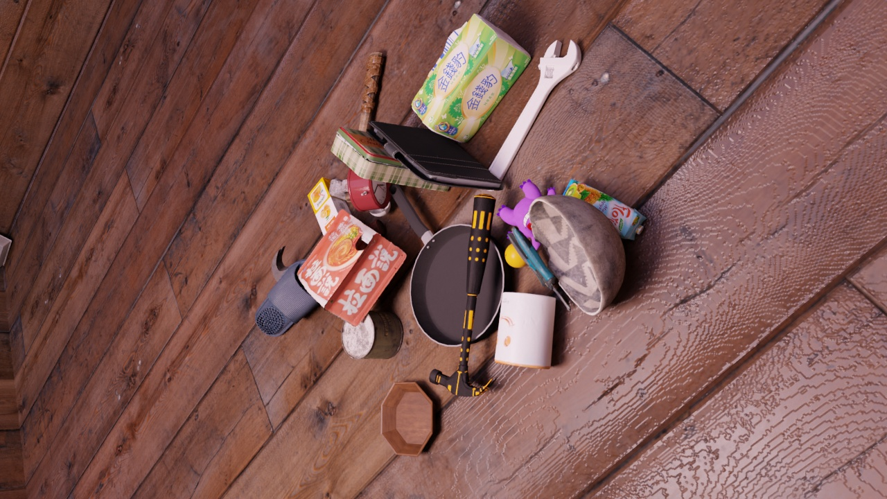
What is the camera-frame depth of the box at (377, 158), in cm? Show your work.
Edge pixels: (341, 126), (436, 191)
Actual size parallel to the image plane: about 19.9 cm
Size in pixels = sqrt((436 - 341)^2 + (191 - 126)^2) = 115 px
Focal length: about 640 px
Distance from the camera = focal length * actual size / size in pixels = 640 * 19.9 / 115 = 110.7 cm
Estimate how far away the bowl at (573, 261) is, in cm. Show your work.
Edge pixels: (544, 196), (601, 312)
Actual size parallel to the image plane: about 17.8 cm
Size in pixels = sqrt((601 - 544)^2 + (312 - 196)^2) = 129 px
Distance from the camera = focal length * actual size / size in pixels = 640 * 17.8 / 129 = 88.3 cm
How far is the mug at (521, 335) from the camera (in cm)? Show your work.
Edge pixels: (530, 293), (522, 367)
Actual size parallel to the image plane: about 11.0 cm
Size in pixels = sqrt((530 - 522)^2 + (367 - 293)^2) = 74 px
Distance from the camera = focal length * actual size / size in pixels = 640 * 11.0 / 74 = 95.1 cm
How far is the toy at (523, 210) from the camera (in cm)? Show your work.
Edge pixels: (553, 188), (518, 229)
Actual size parallel to the image plane: about 8.4 cm
Size in pixels = sqrt((553 - 518)^2 + (229 - 188)^2) = 54 px
Distance from the camera = focal length * actual size / size in pixels = 640 * 8.4 / 54 = 99.6 cm
